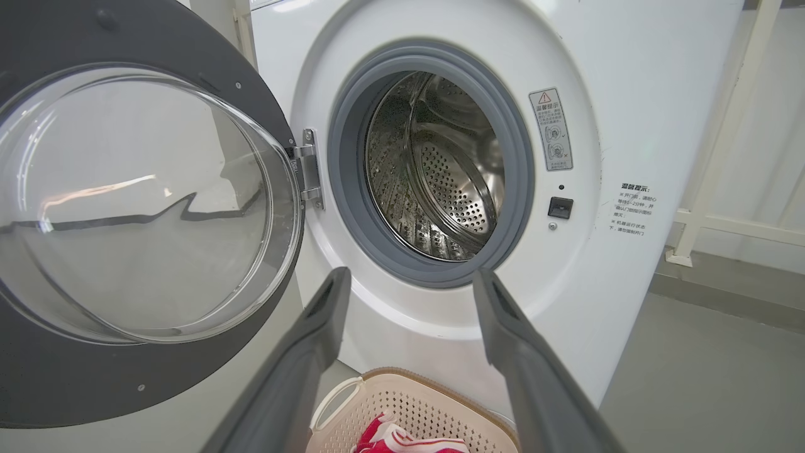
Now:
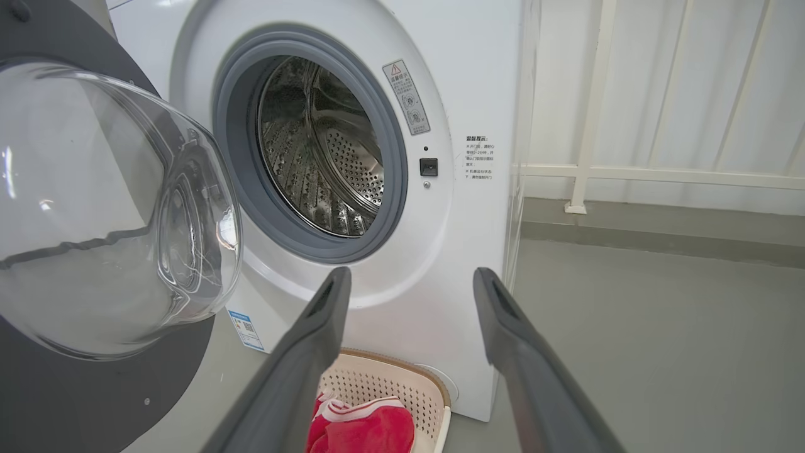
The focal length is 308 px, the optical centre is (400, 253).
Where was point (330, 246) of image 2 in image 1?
[418, 266]
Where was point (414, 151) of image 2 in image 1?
[545, 188]
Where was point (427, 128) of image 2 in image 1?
[569, 166]
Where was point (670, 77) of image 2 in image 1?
out of view
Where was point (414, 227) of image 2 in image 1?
[525, 268]
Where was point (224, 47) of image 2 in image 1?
[356, 57]
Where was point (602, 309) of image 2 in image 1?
[703, 384]
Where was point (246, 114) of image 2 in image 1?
[360, 123]
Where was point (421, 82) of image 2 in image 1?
[574, 115]
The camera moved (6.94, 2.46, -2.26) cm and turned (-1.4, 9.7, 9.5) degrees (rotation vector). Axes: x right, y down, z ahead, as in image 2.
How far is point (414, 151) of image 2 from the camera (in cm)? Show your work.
In image 1: (545, 188)
Lens distortion: small
Without the rotation = (545, 188) rotated by (1.4, -9.7, -9.5) degrees = (474, 166)
Shift in x = 474 - 414 = 60 px
Pixels from centre = 474 - 400 = 74 px
Depth = (focal length · move right - pixels from centre · move ahead) / shift = (308 · 6.94 - 74 · (-2.26)) / 60 = (2137.52 - (-167.24)) / 60 = 2304.76 / 60 = 38.4 cm
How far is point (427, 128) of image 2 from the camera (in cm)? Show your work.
In image 1: (569, 166)
Lens distortion: small
Without the rotation = (569, 166) rotated by (1.4, -9.7, -9.5) degrees = (492, 143)
Shift in x = 492 - 427 = 65 px
Pixels from centre = 492 - 400 = 92 px
Depth = (focal length · move right - pixels from centre · move ahead) / shift = (308 · 6.94 - 92 · (-2.26)) / 65 = (2137.52 - (-207.92)) / 65 = 2345.44 / 65 = 36.1 cm
